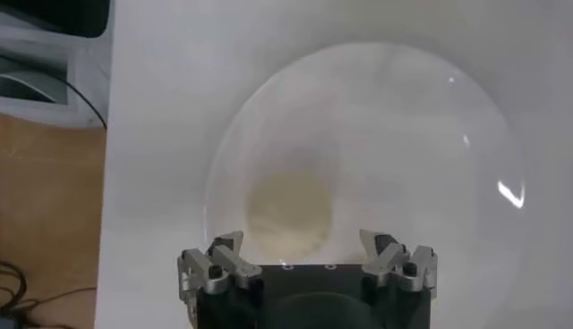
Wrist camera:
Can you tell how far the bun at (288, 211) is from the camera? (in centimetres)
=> 26.3
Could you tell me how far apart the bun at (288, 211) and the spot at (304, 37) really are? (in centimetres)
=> 16.3
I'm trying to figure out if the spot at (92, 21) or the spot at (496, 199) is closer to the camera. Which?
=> spot at (496, 199)
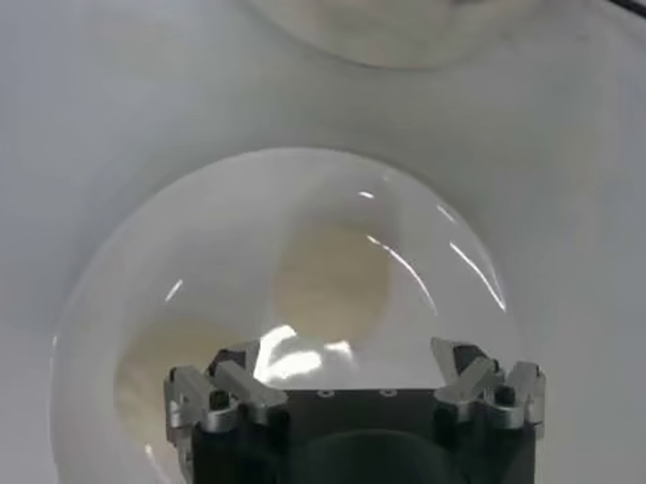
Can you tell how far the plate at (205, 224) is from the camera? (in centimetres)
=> 27.7
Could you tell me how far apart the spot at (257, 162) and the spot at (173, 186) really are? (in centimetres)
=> 5.3
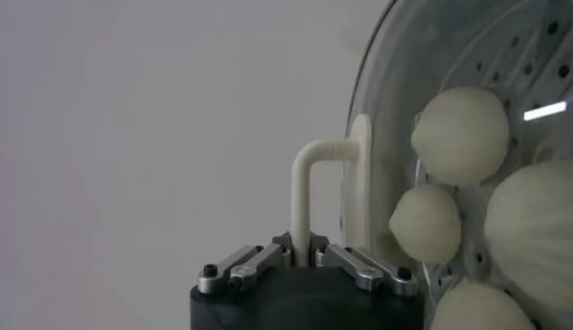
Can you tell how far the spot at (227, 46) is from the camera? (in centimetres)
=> 57.2
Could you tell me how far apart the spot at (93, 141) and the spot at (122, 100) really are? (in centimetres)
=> 9.0
